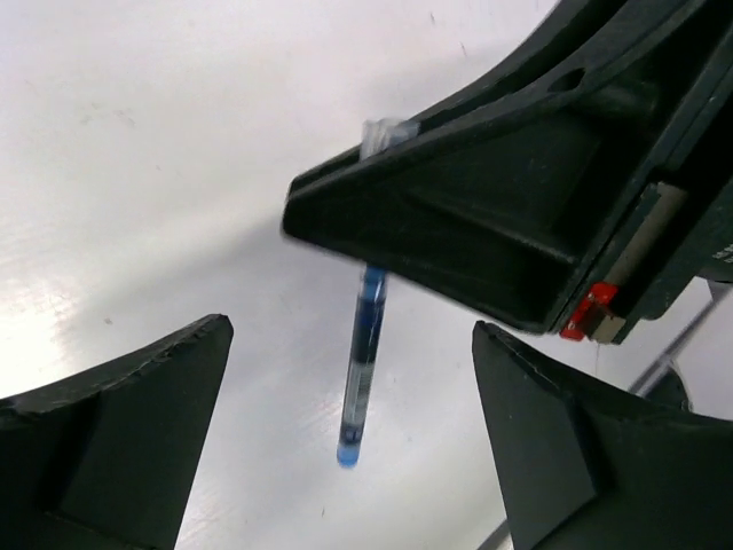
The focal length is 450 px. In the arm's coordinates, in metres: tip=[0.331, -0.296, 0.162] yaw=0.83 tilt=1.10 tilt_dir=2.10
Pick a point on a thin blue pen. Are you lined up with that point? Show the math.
Thin blue pen: at (363, 367)
Spot straight below the gripper: (239, 334)
Offset right in the image ≈ 0.014 m
Offset up in the image ≈ -0.013 m
Image right, in the arm's axes = (cos(yaw), sin(yaw)) = (cos(0.83), sin(0.83)) = (0.675, 0.738)
Image up, in the arm's axes = (-sin(yaw), cos(yaw)) = (-0.738, 0.675)
Move = offset right · image right + offset up · image up = 0.014 · (0.675, 0.738) + (-0.013) · (-0.738, 0.675) = (0.019, 0.002) m
New position = tip + move = (0.331, -0.296) + (0.019, 0.002) = (0.350, -0.294) m
Length of the move = √(0.019² + 0.002²) = 0.019 m
Lined up (within 0.02 m)? 0.019 < 0.02, so yes
